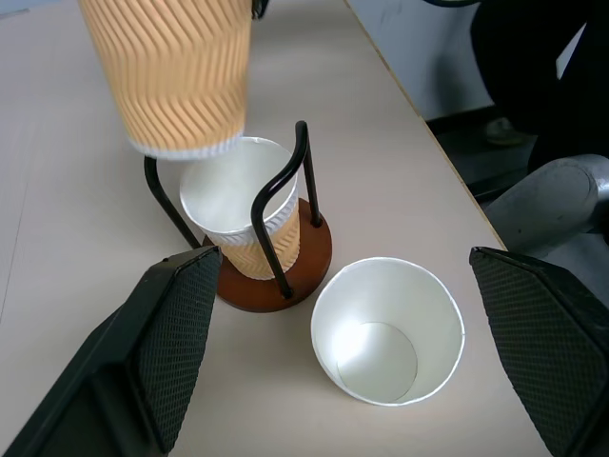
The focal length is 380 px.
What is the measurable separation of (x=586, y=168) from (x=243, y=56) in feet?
1.256

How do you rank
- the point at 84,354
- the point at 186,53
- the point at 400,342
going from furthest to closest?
the point at 400,342, the point at 186,53, the point at 84,354

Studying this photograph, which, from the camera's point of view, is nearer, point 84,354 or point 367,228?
point 84,354

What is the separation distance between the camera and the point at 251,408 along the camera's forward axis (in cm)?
24.9

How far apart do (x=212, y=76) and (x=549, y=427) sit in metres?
0.158

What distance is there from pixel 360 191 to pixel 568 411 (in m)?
0.273

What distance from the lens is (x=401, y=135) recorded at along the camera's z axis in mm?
357

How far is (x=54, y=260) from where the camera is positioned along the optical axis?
322 millimetres

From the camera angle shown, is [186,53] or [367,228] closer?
[186,53]

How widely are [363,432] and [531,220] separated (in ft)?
1.130

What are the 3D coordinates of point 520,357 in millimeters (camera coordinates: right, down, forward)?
(47, 28, 81)

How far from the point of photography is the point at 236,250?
0.782 ft

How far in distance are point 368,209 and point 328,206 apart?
0.034 metres

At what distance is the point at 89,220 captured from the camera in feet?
1.119

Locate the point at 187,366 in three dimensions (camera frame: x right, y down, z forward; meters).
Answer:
(-0.025, 0.029, 0.080)

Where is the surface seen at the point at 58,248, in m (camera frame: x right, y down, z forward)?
(-0.217, 0.015, 0.329)

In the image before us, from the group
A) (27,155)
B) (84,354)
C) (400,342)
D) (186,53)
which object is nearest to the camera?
(84,354)

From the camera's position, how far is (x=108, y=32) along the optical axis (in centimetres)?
14.1

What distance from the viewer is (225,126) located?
17.7 cm

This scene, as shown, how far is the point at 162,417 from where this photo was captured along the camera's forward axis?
0.068 m

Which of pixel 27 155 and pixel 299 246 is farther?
pixel 27 155

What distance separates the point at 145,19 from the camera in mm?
135

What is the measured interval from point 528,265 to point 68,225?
37.1cm
